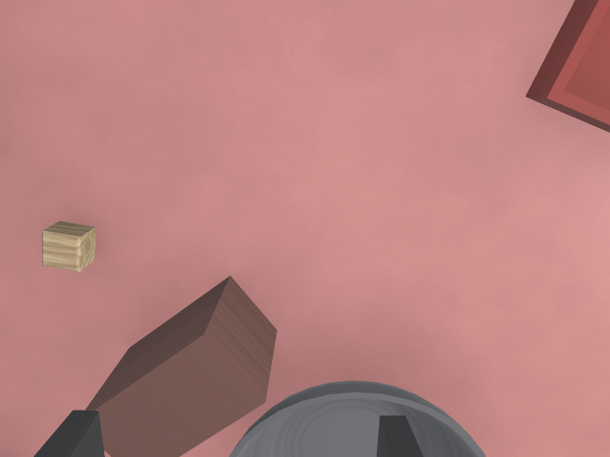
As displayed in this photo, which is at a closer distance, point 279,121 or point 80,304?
point 279,121

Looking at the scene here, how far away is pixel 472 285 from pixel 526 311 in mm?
31

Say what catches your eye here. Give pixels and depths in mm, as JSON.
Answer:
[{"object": "cube", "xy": [69, 245], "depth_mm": 207}, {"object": "block", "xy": [188, 377], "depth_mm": 180}]

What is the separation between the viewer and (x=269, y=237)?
0.221 meters

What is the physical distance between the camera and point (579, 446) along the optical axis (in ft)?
0.828

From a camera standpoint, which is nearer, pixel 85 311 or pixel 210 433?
pixel 210 433

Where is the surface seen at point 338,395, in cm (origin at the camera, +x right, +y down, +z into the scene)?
(1.4, 7.0, 19.6)

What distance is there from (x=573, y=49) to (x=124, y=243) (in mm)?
207

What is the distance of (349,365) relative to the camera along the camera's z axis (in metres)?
0.241

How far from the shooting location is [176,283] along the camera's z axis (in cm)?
23.0

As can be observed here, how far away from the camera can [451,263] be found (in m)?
0.223

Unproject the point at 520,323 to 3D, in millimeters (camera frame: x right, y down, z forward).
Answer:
(107, 47, 231)

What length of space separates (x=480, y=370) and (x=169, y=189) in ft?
0.590

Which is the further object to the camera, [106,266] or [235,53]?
[106,266]

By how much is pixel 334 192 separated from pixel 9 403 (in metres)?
0.210

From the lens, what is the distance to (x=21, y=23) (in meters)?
0.196

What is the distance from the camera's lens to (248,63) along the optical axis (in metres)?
0.198

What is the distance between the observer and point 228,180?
21.3cm
